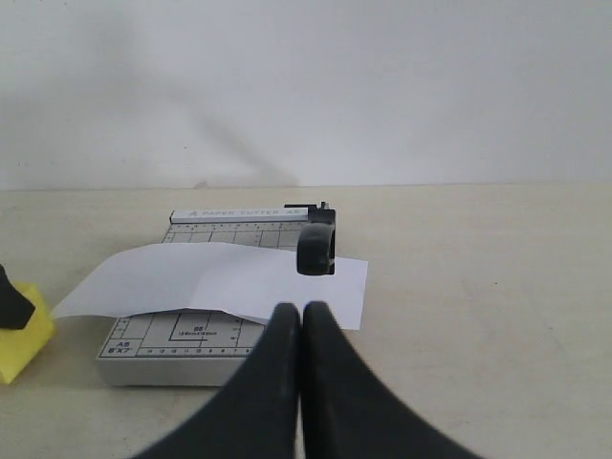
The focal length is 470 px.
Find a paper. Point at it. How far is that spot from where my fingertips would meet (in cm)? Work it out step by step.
Where the fingertips would meet: at (301, 337), depth ≈ 12.1 cm
Paper: at (241, 281), depth ≈ 46.5 cm
Forward = object depth - fingertip depth = 46.5 - 12.1 = 34.4 cm
Right of the fingertips ≈ -5.9 cm
Down from the fingertips ≈ 4.3 cm
Straight-line distance = √(forward² + right² + down²) = √(34.4² + (-5.9)² + 4.3²) = 35.2 cm
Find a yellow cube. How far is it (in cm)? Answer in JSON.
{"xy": [20, 344], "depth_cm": 41.3}
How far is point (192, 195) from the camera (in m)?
0.707
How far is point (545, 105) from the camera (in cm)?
61.8
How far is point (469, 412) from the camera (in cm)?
37.3
